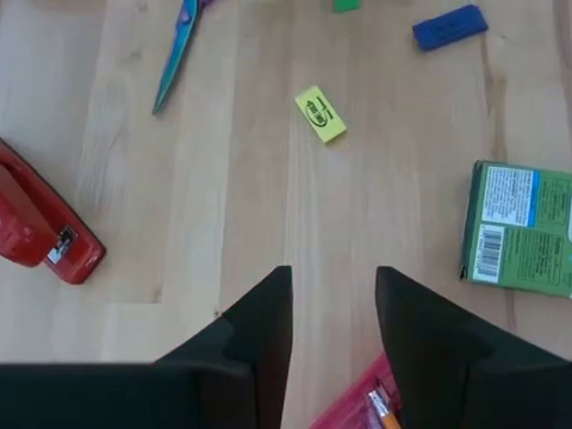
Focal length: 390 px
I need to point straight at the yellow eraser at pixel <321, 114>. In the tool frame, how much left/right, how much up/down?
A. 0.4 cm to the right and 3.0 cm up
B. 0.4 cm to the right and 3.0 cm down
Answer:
A.
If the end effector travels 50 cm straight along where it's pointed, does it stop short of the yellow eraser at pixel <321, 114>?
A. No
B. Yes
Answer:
A.
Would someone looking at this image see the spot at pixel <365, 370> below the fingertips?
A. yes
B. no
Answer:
A.
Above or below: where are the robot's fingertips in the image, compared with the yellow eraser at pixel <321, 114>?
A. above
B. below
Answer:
B.
